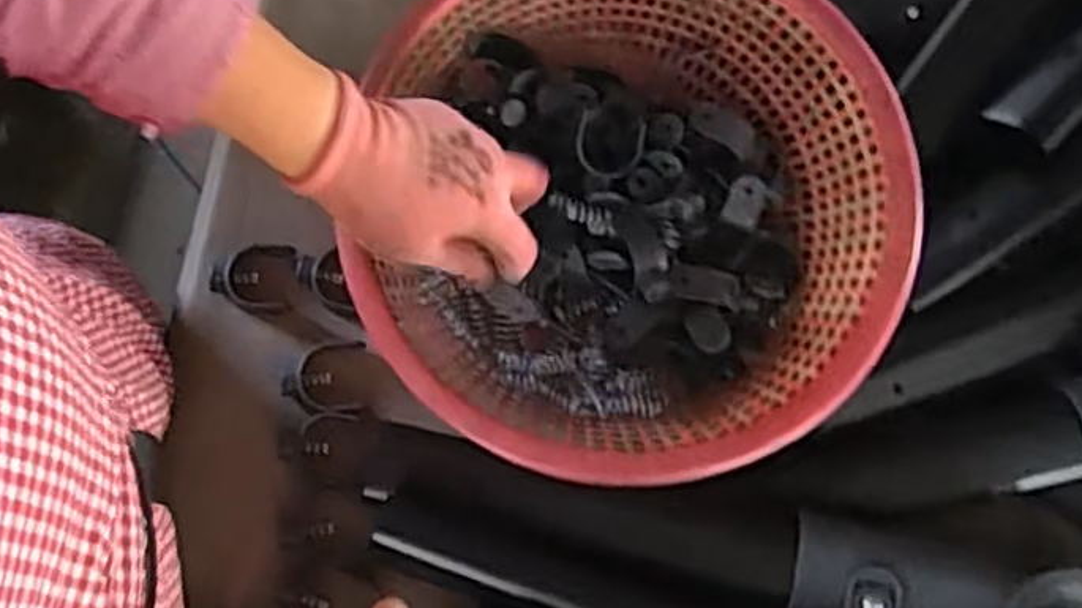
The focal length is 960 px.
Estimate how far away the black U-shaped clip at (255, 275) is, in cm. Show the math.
Edge pixels: (210, 279), (298, 279)
Actual span ≈ 5.5 cm
Span in pixels = 298 − 210 = 88 px
Distance from the camera = focal length × actual span ÷ span in pixels = 960 × 5.5 ÷ 88 = 60.0 cm
